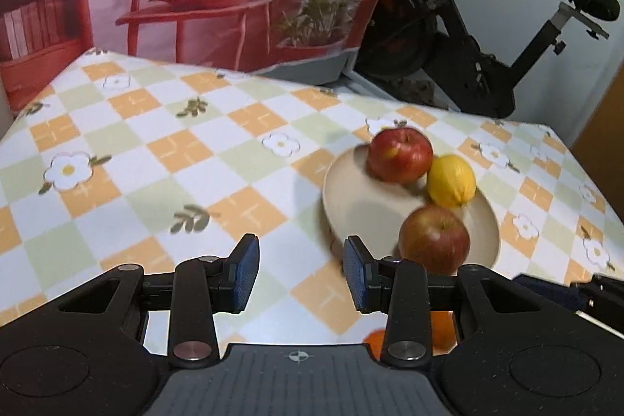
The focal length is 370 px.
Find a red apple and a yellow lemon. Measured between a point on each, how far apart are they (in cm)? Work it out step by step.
Red apple: pixel (400, 156), depth: about 35.9 cm
Yellow lemon: pixel (451, 185), depth: about 34.9 cm
Offset in the image plane: about 6.1 cm
Depth offset = 35.9 - 34.9 = 1.0 cm
Straight-line distance = sqrt(offset in the image plane^2 + depth offset^2) = sqrt(6.1^2 + 1.0^2) = 6.2 cm
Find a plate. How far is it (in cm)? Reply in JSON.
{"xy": [365, 207], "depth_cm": 35.9}
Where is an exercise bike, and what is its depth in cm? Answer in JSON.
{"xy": [403, 42], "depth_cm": 136.5}
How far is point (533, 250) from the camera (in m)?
0.359
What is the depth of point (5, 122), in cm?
66.7
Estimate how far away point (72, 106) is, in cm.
39.2
